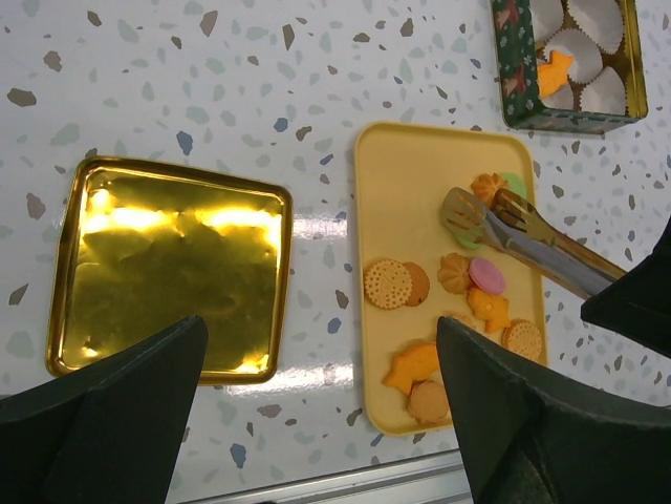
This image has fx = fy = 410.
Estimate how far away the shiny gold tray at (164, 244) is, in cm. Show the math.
Actual size ≈ 18.1 cm
Opposite edges: (56, 262), (285, 289)
Size in pixels = sqrt((285 - 56)^2 + (289 - 262)^2) = 231 px
Distance = focal length * actual size / size in pixels = 410 * 18.1 / 231 = 32.1 cm
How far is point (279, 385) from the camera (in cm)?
36.4
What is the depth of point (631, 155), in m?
0.544
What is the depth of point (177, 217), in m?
0.346
